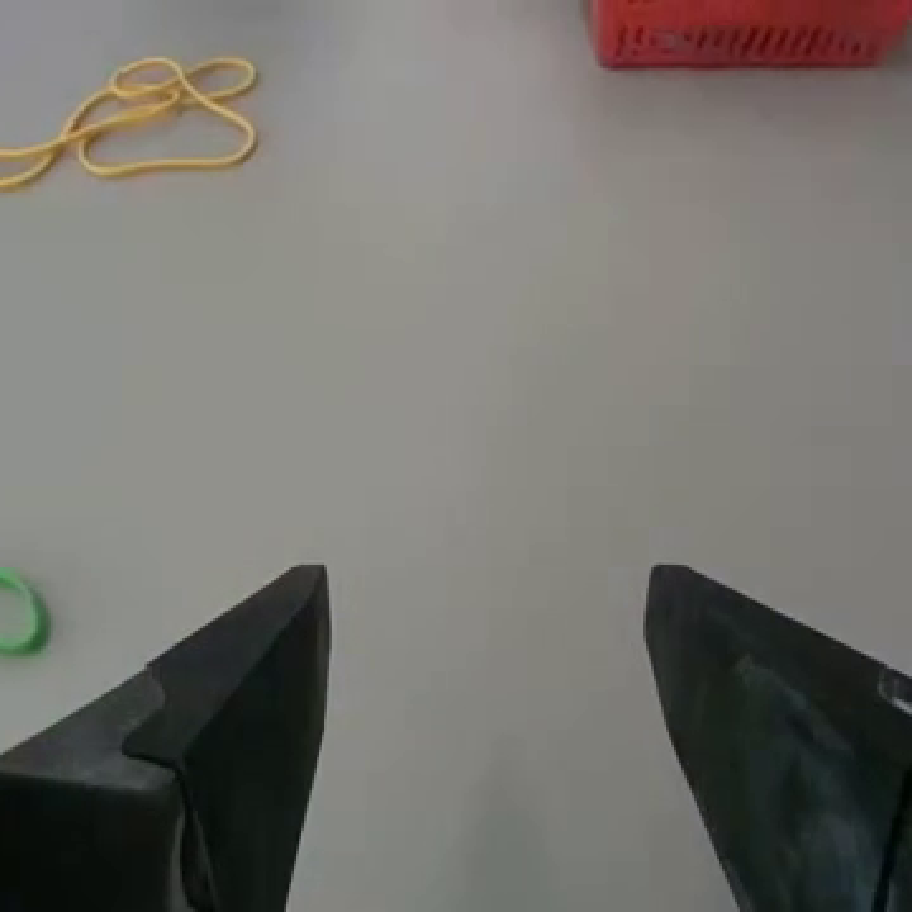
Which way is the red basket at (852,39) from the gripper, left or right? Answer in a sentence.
It's right for the red basket at (852,39).
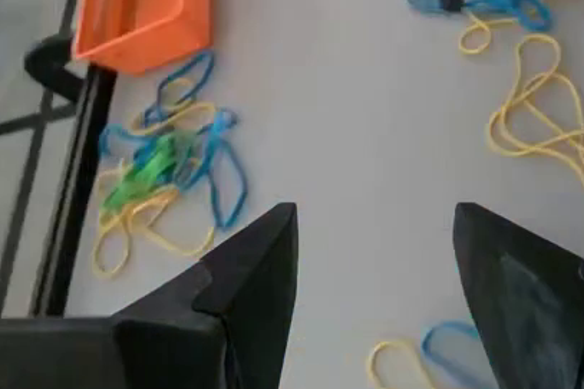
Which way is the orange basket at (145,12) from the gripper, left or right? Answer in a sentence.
It's left for the orange basket at (145,12).
